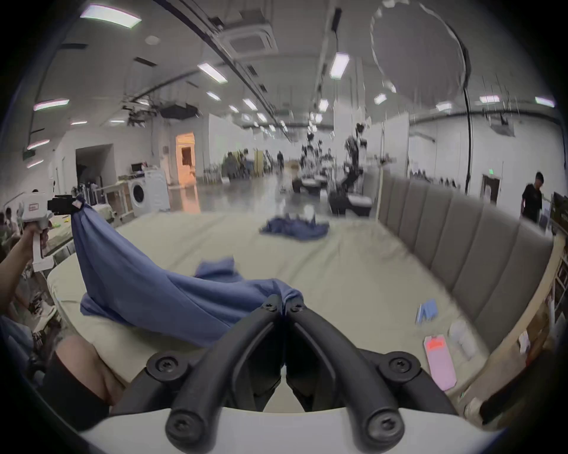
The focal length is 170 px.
Of pixel [342, 132] and pixel [259, 240], the camera is closer to pixel [259, 240].
The actual distance between pixel [259, 240] and pixel [318, 175] is close to 4.26 metres.
Looking through the camera, pixel [388, 152] is about 2.58 metres away.
